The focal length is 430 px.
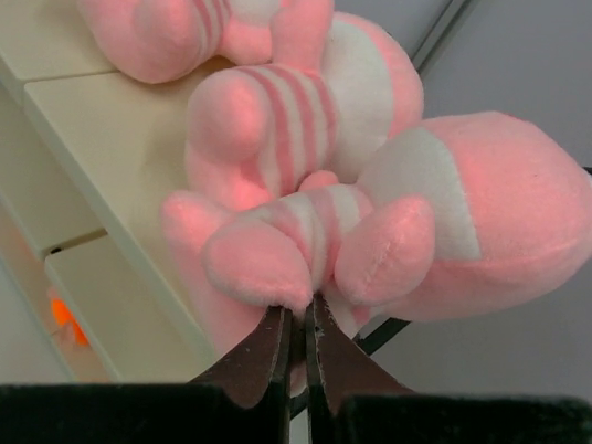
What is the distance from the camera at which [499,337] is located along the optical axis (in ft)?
1.95

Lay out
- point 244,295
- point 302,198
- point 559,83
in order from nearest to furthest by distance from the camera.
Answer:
point 244,295, point 302,198, point 559,83

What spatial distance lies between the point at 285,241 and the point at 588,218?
108 mm

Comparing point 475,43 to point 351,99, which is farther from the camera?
point 475,43

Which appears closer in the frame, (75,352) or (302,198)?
(302,198)

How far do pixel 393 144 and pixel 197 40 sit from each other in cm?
15.0

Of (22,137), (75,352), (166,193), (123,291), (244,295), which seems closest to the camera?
(244,295)

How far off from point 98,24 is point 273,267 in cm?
22.9

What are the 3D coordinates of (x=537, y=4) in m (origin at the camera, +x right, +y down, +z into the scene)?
(0.294, -0.265, 0.523)

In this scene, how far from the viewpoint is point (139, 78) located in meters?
0.28

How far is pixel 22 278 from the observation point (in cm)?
58.9

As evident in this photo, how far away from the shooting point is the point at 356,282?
0.447 feet

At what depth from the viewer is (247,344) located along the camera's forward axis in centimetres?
9.5

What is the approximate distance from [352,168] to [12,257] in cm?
56.1

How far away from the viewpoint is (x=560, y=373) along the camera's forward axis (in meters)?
0.54

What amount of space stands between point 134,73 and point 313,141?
0.14 meters

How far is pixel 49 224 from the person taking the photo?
431 mm

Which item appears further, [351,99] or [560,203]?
[351,99]

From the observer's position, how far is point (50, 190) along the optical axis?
0.45 m

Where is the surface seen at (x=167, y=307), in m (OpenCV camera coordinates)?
(-0.067, 0.045, 0.226)

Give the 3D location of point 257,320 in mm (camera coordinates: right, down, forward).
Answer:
(-12, 32, 141)

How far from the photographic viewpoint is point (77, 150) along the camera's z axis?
0.25m

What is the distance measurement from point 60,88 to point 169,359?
243mm
